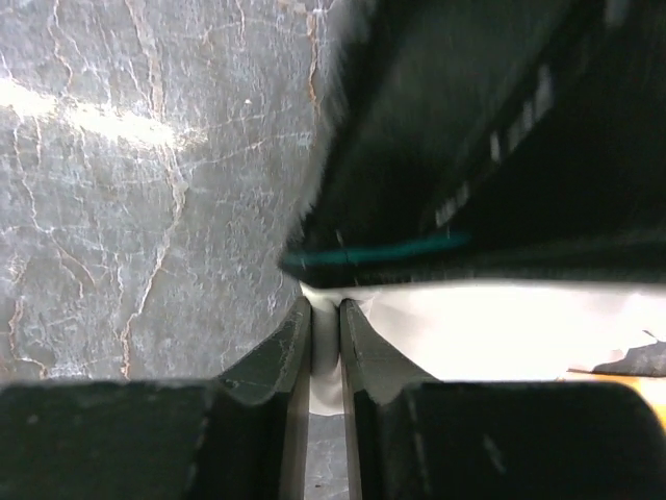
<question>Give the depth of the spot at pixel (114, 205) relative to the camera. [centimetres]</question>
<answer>12.8 cm</answer>
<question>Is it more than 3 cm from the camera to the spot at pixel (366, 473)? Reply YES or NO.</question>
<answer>YES</answer>
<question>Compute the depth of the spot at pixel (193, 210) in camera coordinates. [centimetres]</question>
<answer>13.4 cm</answer>
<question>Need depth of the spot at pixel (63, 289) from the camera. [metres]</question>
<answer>0.136 m</answer>
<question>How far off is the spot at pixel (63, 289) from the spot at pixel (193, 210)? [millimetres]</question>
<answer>52 mm</answer>
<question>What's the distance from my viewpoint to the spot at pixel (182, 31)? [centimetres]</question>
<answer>11.3 cm</answer>
